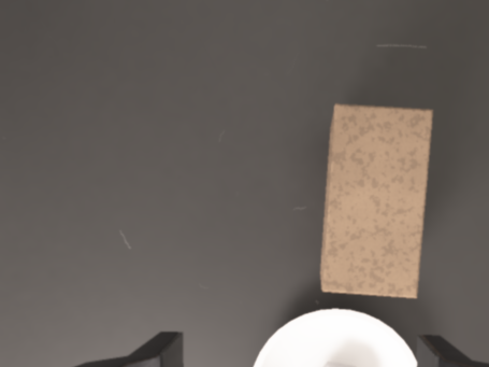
### Find: distance between gripper tips and the box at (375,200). (in centimeters)
About 6.7 cm.

### How far is the point at (480,207) displaced sideways from the gripper fingers (centimeters)?
9.1 cm to the right.

### sideways and vertical correction to aim the gripper at the point at (245,52) (centimeters)?
2.8 cm to the left, 12.8 cm up.

### In the gripper's own coordinates, how far up or down is the point at (480,207) from its approach axis (centimeters)?
5.1 cm up.

